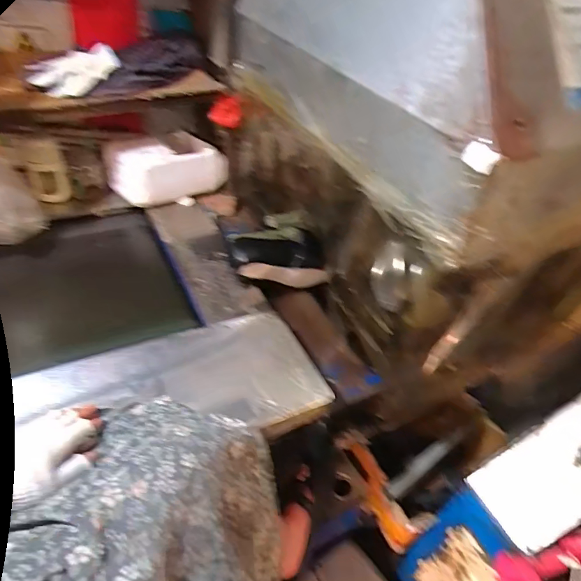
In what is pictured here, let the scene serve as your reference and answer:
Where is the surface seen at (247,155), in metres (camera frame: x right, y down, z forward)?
(-0.129, -0.405, 1.356)

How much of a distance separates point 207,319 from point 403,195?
42.0cm

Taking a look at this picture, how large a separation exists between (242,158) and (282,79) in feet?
1.657

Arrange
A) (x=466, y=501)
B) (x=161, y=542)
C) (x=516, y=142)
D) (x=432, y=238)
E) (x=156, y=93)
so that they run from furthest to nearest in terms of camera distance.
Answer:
(x=156, y=93), (x=466, y=501), (x=432, y=238), (x=516, y=142), (x=161, y=542)

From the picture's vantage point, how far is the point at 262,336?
0.806 meters

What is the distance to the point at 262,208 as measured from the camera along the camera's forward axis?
1.259 meters

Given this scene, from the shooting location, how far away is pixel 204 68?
1.046 meters

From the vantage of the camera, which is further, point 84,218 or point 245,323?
point 84,218

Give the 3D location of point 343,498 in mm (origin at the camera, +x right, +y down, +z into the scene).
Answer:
(125, 491, 1070)

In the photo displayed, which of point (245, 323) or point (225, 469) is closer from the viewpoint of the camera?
point (225, 469)

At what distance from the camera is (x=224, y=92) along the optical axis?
99.4cm

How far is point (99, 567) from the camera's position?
0.441 m

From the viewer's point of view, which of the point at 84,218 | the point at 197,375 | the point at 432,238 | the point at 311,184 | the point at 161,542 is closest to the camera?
the point at 161,542

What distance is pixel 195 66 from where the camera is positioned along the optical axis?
1.040 metres

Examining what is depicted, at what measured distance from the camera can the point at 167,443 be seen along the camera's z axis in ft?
1.731

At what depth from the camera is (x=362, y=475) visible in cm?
112.5

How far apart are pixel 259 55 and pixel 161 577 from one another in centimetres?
93.7

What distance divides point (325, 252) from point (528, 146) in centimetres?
52.0

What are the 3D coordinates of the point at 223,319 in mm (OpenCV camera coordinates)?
(-124, 54, 843)

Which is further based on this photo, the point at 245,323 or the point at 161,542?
the point at 245,323

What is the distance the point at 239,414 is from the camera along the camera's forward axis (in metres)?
0.702

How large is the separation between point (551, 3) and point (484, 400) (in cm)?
99.5

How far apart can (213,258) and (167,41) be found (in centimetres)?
47.4
